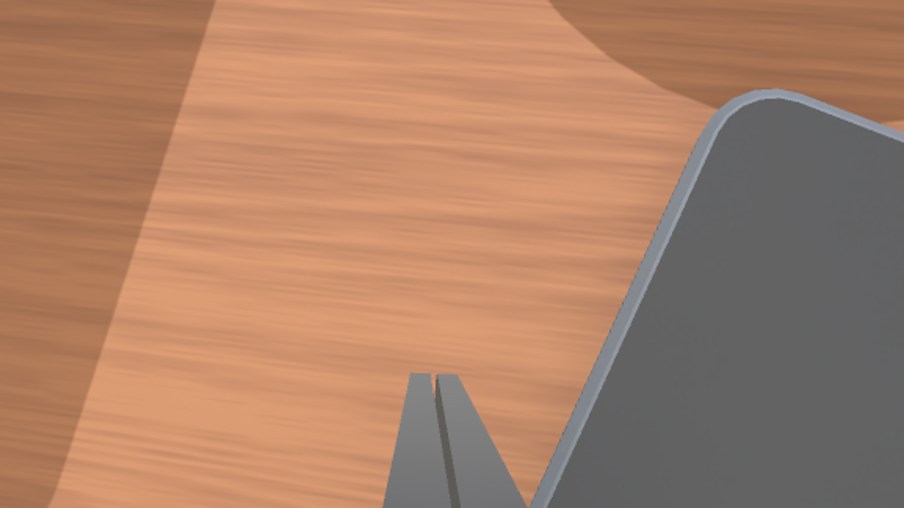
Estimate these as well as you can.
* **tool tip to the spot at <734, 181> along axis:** 1 centimeter.
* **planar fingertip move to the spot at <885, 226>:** Right by 6 centimeters; up by 2 centimeters.
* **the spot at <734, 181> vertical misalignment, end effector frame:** Up by 3 centimeters.
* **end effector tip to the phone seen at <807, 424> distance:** 5 centimeters.
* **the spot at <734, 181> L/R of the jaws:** Right.
